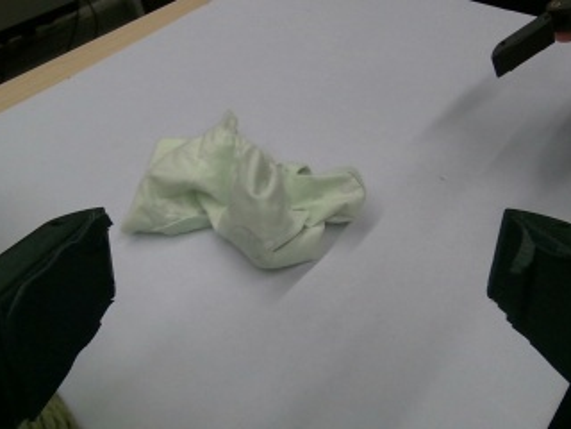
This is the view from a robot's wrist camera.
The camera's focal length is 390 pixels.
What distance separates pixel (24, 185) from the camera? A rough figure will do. 0.31 m
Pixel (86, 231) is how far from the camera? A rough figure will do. 0.08 m
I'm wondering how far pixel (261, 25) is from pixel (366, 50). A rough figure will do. 0.13 m
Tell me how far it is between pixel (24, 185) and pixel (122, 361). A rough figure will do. 0.19 m
